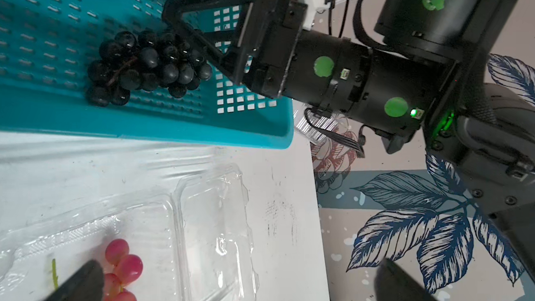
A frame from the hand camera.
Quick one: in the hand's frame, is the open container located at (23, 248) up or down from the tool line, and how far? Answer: down: 6.9 centimetres
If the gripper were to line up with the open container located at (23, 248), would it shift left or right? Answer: left
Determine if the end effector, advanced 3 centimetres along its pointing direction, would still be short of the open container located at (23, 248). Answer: yep
